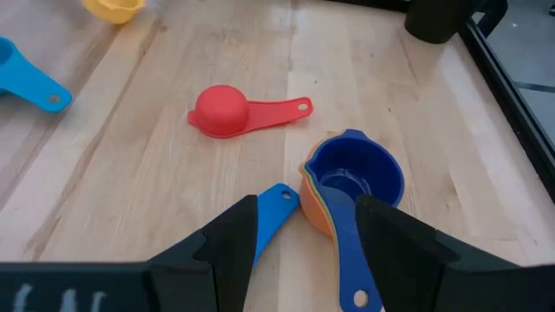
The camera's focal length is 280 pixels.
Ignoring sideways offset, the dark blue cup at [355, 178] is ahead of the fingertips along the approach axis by 15 centimeters.
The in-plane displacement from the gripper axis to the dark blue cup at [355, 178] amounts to 6 centimeters to the right and 6 centimeters down.
